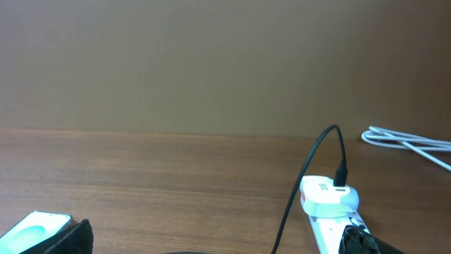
my fingertips and the phone at pixel [40, 225]: how far apart? Reply in plain English.
The phone at pixel [40, 225] sits 35.5 cm from the gripper's fingertips.
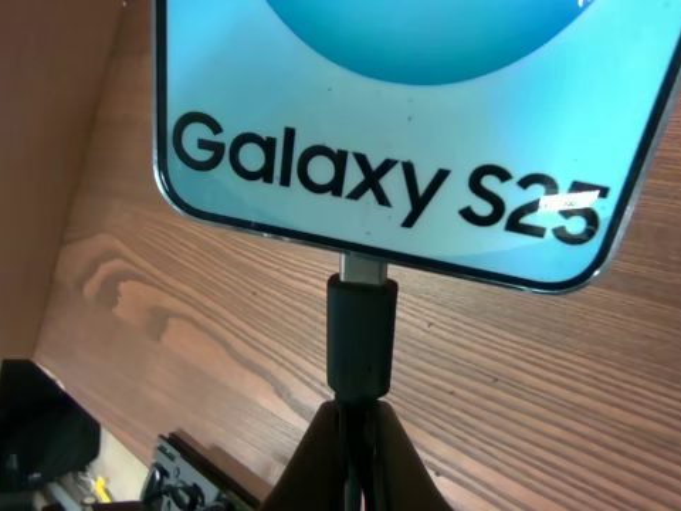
my fingertips and the phone at pixel [423, 134]: how far apart? Reply in plain English.
The phone at pixel [423, 134] sits 6.2 cm from the gripper's fingertips.
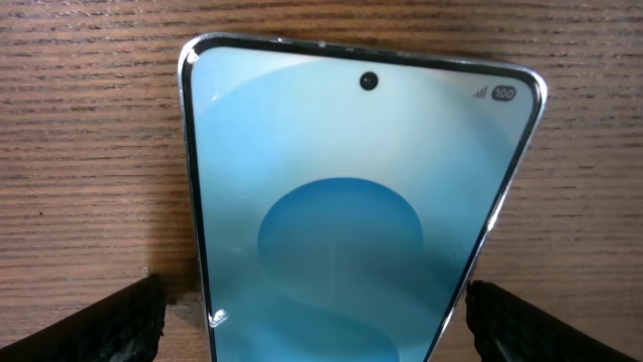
my fingertips and the phone at pixel [356, 144]: how far apart? Reply in plain English.
The phone at pixel [356, 144] sits 5.1 cm from the gripper's fingertips.
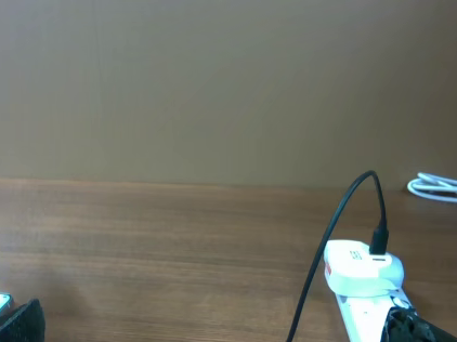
my fingertips and the white adapter at pixel [363, 274]: how far apart? Reply in plain English.
The white adapter at pixel [363, 274] sits 27.7 cm from the gripper's fingertips.
